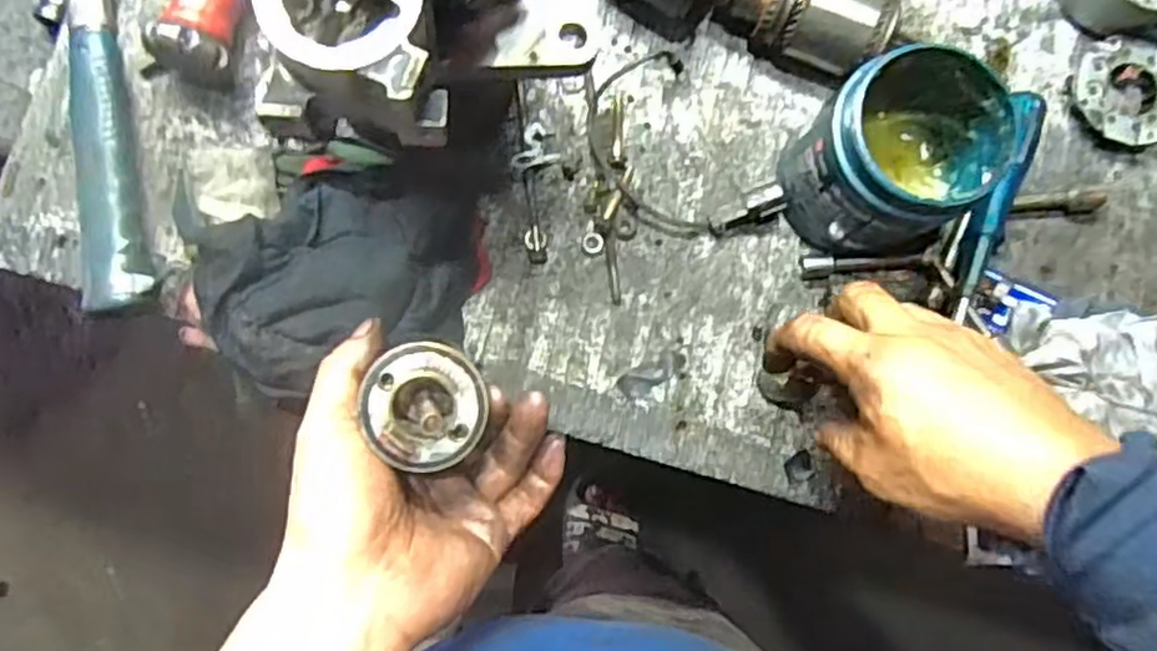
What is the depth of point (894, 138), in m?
0.402
